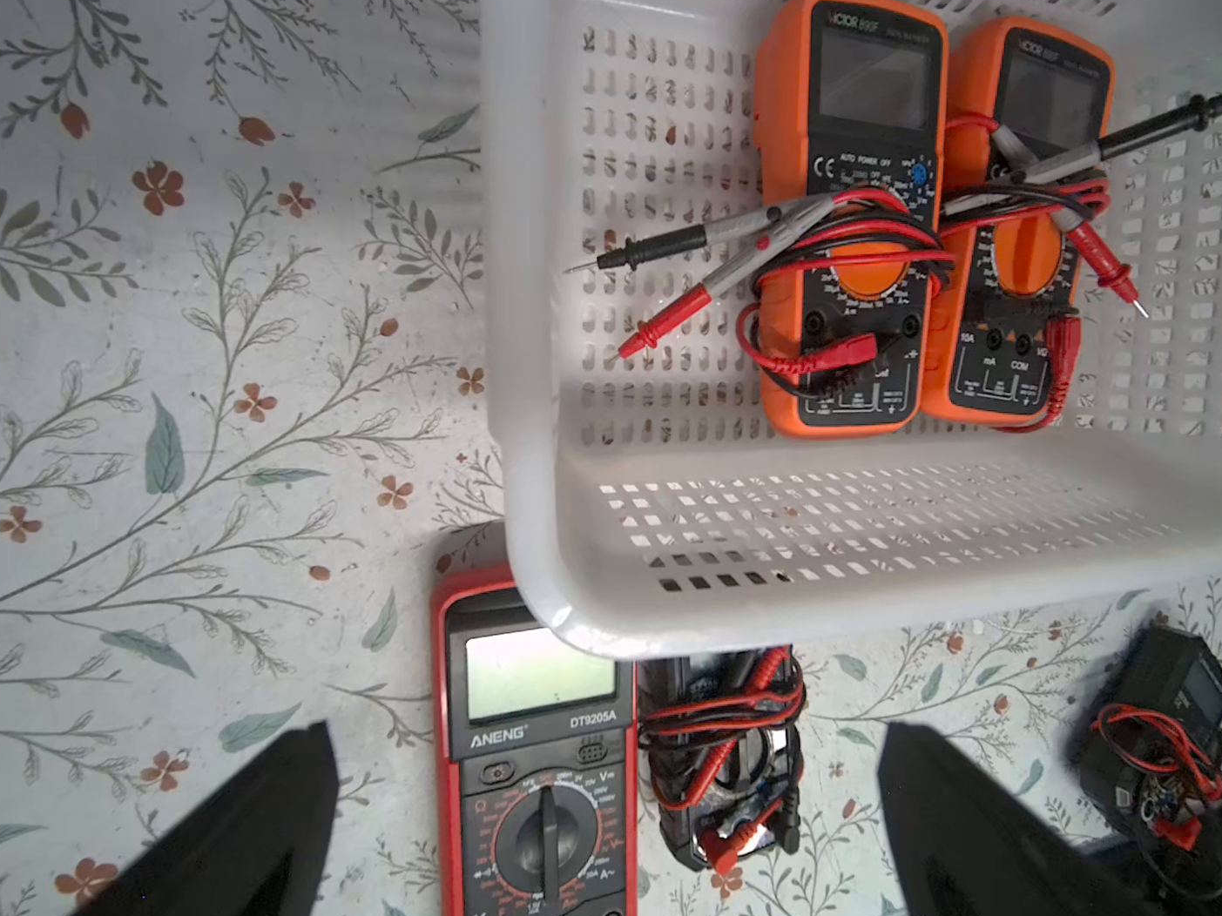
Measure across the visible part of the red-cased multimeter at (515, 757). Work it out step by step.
Physical size: about 8.4 cm
Edge pixels: (439, 759), (635, 755)
Size in the image = sqrt((635 - 439)^2 + (759 - 755)^2) = 196 px
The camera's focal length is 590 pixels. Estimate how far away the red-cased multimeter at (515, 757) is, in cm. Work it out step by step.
Distance from the camera = focal length * physical size / size in the image = 590 * 8.4 / 196 = 25.3 cm
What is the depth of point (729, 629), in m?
0.18
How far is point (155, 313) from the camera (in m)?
0.22
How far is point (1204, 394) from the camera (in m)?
0.27
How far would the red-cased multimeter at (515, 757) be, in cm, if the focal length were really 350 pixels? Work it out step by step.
Distance from the camera = focal length * physical size / size in the image = 350 * 8.4 / 196 = 15.0 cm
